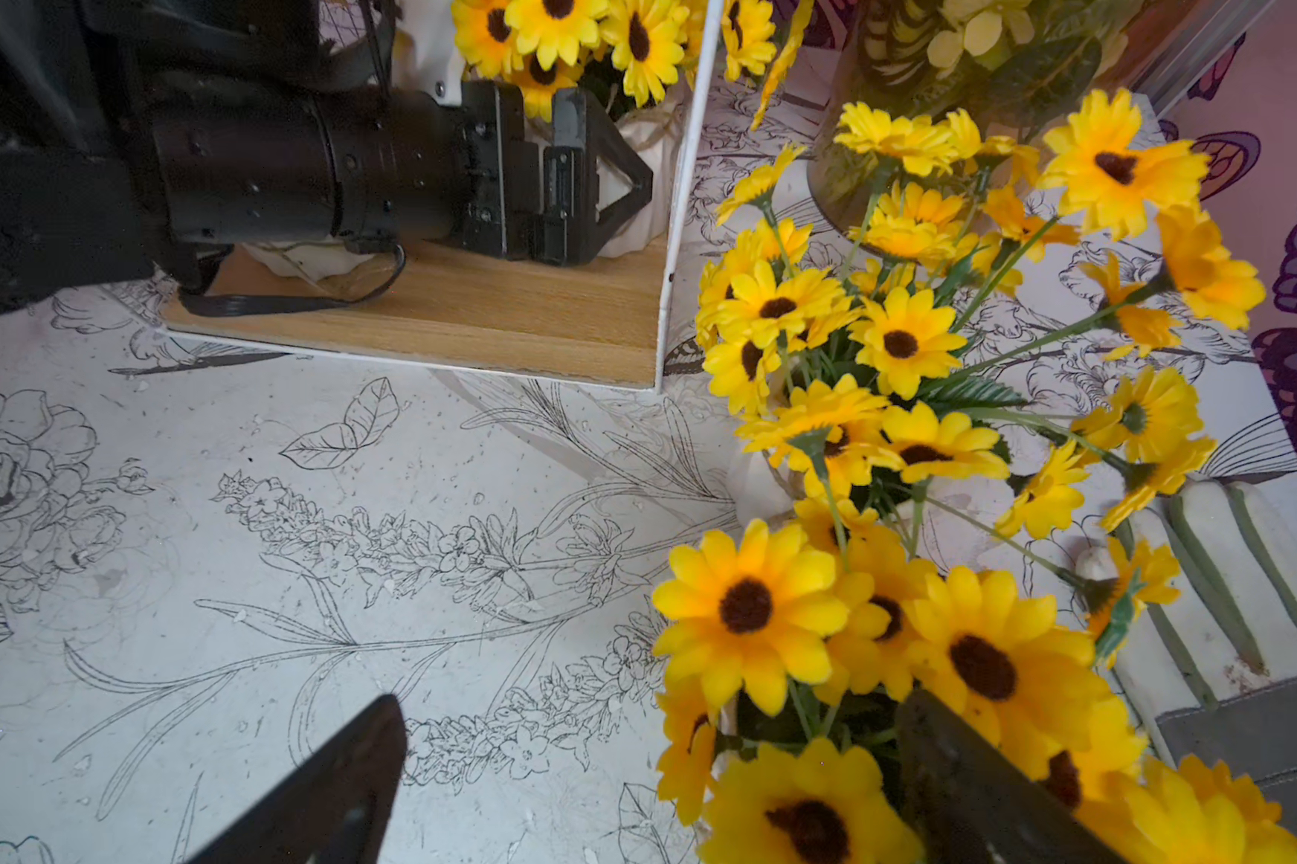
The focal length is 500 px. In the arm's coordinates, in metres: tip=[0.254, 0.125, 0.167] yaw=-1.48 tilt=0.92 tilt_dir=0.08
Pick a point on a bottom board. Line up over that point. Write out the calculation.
Bottom board: pixel (491, 309)
Going straight down, the gripper lands at: (649, 711)
Gap right in the picture: about -0.100 m
Gap up in the picture: about 0.205 m
Picture right, in the arm's axes = (cos(yaw), sin(yaw)) = (cos(-1.48), sin(-1.48)) = (0.091, -0.996)
Picture up, in the arm's axes = (-sin(yaw), cos(yaw)) = (0.996, 0.091)
Move = gap right * picture right + gap up * picture up = -0.100 * (0.091, -0.996) + 0.205 * (0.996, 0.091) = (0.195, 0.118) m
Target = tip + move = (0.254, 0.125) + (0.195, 0.118) = (0.449, 0.243) m
Length of the move = sqrt(0.195^2 + 0.118^2) = 0.228 m
Lined up to begin with (within 0.02 m)? 0.228 >= 0.02, so no
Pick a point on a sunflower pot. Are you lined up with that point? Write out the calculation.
Sunflower pot: pixel (647, 142)
Going straight down, the gripper lands at: (649, 711)
Gap right in the picture: about -0.006 m
Gap up in the picture: about 0.258 m
Picture right, in the arm's axes = (cos(yaw), sin(yaw)) = (cos(-1.48), sin(-1.48)) = (0.091, -0.996)
Picture up, in the arm's axes = (-sin(yaw), cos(yaw)) = (0.996, 0.091)
Move = gap right * picture right + gap up * picture up = -0.006 * (0.091, -0.996) + 0.258 * (0.996, 0.091) = (0.256, 0.029) m
Target = tip + move = (0.254, 0.125) + (0.256, 0.029) = (0.510, 0.154) m
Length of the move = sqrt(0.256^2 + 0.029^2) = 0.258 m
Lined up (within 0.02 m)? 0.258 >= 0.02, so no
